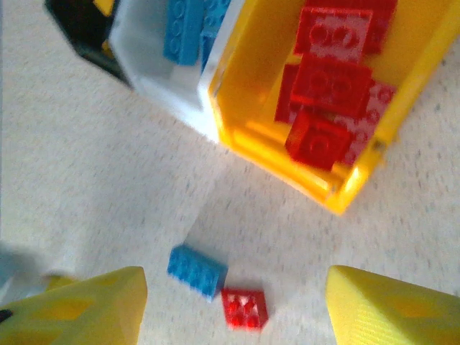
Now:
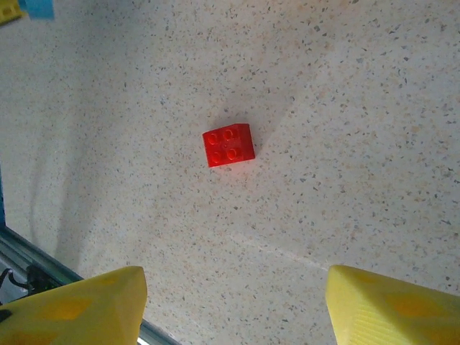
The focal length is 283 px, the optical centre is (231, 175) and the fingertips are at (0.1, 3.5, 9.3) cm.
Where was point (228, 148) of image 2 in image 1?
[247, 317]
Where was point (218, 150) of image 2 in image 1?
[237, 315]
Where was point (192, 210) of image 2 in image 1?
out of view
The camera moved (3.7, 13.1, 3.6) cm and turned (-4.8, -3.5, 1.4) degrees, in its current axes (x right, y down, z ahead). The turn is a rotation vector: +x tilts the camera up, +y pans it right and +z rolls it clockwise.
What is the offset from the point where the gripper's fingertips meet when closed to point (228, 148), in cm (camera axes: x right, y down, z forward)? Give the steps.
In image 1: (247, 317)
Lens distortion: small
Without the rotation = (247, 317) rotated by (4.8, 3.5, -1.4) degrees = (267, 289)
Disparity in y = 289 - 148 = 141 px
Pixels from centre = 289 - 175 = 114 px
Depth = (focal length · move down - pixels from centre · move ahead) / disparity = (283 · 13.1 - 114 · 3.6) / 141 = (3707.3 - 410.4) / 141 = 3296.9 / 141 = 23.4 cm
Right of the camera = (x - centre x) · depth / focal length = (228 - 231) · 23.4 / 283 = -0.2 cm
Down from the camera = (y - centre y) · depth / focal length = (148 - 175) · 23.4 / 283 = -2.2 cm
From the fingertips = (right, down, depth) - fingertips = (-0.2, -2.2, 23.4) - (0.1, 3.5, 9.3) = (-0.3, -5.7, 14.1) cm
Would closing now pinch that exact spot? no
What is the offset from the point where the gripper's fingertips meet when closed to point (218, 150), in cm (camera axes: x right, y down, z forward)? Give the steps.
In image 1: (237, 315)
Lens distortion: small
Without the rotation = (237, 315) rotated by (4.8, 3.5, -1.4) degrees = (257, 287)
Disparity in y = 287 - 150 = 137 px
Pixels from centre = 287 - 175 = 112 px
Depth = (focal length · move down - pixels from centre · move ahead) / disparity = (283 · 13.1 - 112 · 3.6) / 137 = (3707.3 - 403.2) / 137 = 3304.1 / 137 = 24.1 cm
Right of the camera = (x - centre x) · depth / focal length = (218 - 231) · 24.1 / 283 = -1.1 cm
Down from the camera = (y - centre y) · depth / focal length = (150 - 175) · 24.1 / 283 = -2.1 cm
From the fingertips = (right, down, depth) - fingertips = (-1.1, -2.1, 24.1) - (0.1, 3.5, 9.3) = (-1.2, -5.6, 14.8) cm
Would closing now pinch that exact spot? no
